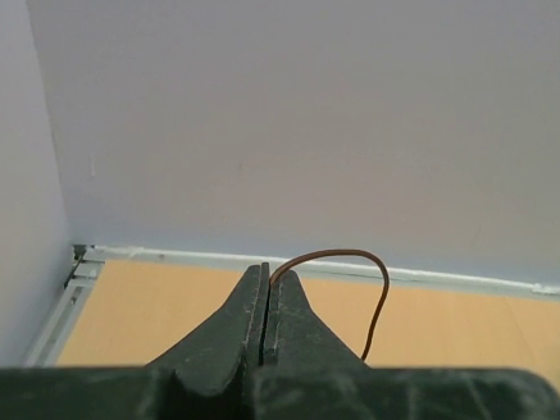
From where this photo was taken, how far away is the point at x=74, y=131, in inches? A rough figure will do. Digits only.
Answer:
22
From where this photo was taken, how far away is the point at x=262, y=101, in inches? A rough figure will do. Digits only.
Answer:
21
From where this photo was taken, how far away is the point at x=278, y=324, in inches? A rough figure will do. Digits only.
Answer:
4
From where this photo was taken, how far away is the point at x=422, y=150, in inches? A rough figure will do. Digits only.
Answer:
22
